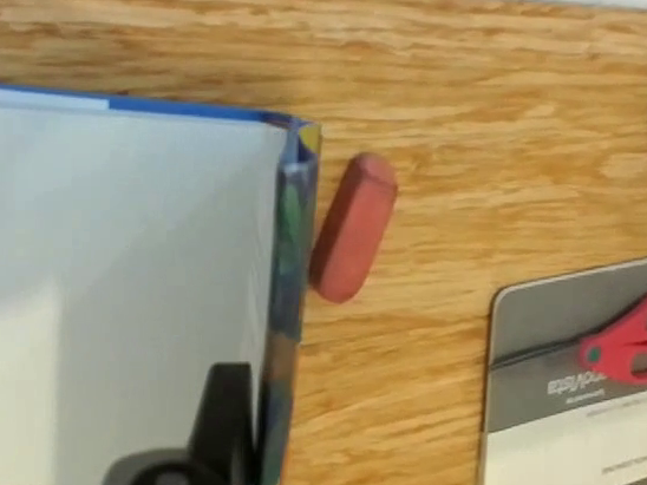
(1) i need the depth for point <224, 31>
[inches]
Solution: 11.7
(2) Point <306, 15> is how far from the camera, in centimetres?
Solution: 31.3
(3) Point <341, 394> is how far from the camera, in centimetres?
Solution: 35.8
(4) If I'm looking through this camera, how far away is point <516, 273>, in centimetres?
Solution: 39.9
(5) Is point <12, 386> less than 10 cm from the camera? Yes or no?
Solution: No.
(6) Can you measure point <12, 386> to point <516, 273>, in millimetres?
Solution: 227
